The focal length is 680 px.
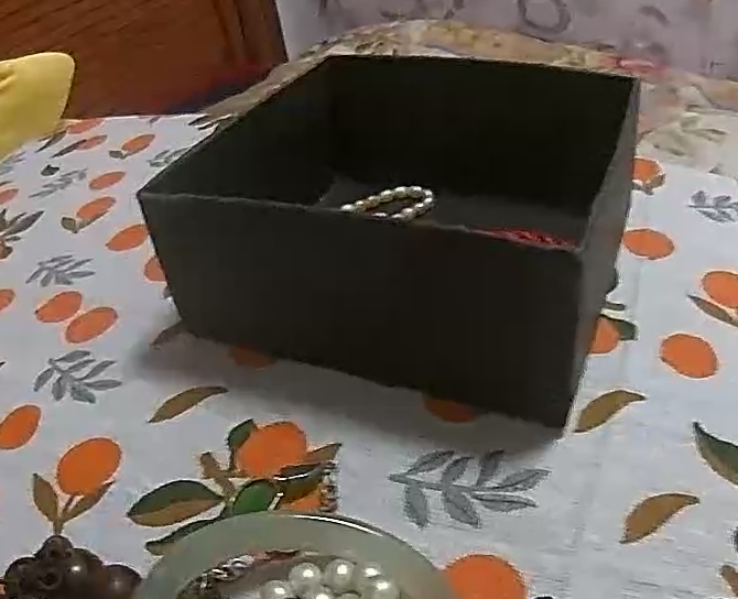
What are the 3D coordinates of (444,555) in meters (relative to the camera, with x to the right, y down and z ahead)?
(0.018, 0.058, 0.148)

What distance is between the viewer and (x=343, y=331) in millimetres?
189

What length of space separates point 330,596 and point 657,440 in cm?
9.8

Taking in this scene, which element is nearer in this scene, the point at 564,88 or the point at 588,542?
the point at 588,542

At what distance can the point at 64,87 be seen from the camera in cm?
61.1

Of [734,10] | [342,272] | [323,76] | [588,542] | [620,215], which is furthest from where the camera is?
[734,10]

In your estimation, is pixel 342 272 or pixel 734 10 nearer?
pixel 342 272

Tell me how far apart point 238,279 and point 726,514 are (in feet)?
0.484

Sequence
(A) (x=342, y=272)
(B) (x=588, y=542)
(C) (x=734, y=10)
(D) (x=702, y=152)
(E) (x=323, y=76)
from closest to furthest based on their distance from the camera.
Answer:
(B) (x=588, y=542)
(A) (x=342, y=272)
(E) (x=323, y=76)
(D) (x=702, y=152)
(C) (x=734, y=10)

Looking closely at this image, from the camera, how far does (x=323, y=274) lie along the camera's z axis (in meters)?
0.178

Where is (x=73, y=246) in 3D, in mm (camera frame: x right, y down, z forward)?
(-135, -29, 294)

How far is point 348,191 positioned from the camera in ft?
0.959

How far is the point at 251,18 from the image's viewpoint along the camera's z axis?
1.384 metres

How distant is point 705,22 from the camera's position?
1675 mm

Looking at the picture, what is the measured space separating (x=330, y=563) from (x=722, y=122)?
1128mm

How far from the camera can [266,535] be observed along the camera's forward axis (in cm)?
13.6

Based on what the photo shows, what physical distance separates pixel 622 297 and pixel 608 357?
0.101 ft

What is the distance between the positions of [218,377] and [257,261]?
0.044 meters

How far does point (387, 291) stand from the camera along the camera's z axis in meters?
0.171

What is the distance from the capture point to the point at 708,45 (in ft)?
5.601

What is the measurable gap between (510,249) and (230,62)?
127.8cm

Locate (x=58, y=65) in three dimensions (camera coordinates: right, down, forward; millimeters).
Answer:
(-291, -243, 592)

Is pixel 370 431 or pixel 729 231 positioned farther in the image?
pixel 729 231
